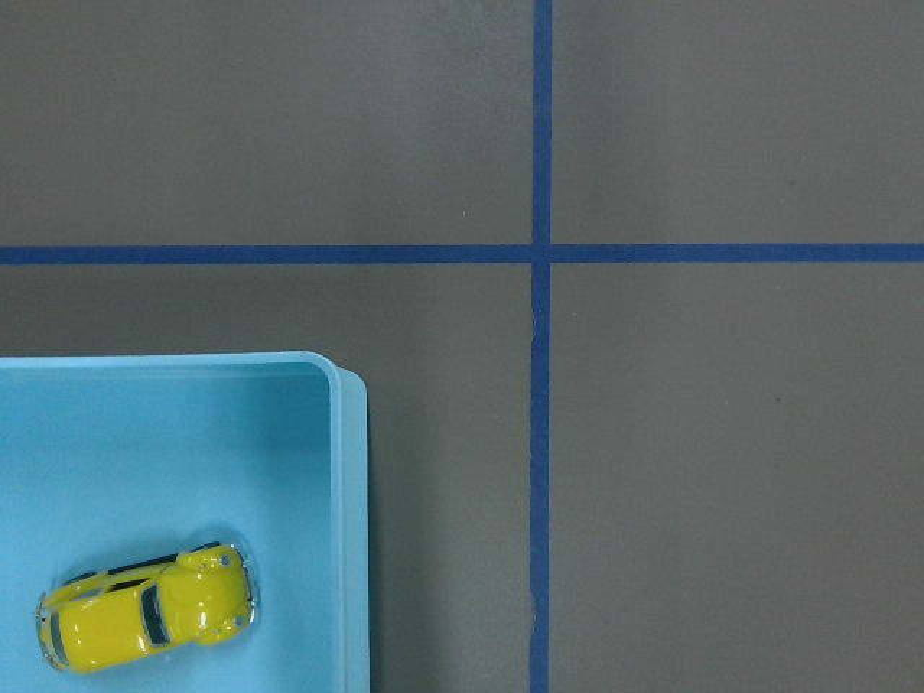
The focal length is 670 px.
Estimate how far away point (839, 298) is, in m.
0.363
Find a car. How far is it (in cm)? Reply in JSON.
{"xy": [133, 612], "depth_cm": 33.9}
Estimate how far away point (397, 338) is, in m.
0.370
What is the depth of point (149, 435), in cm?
37.1
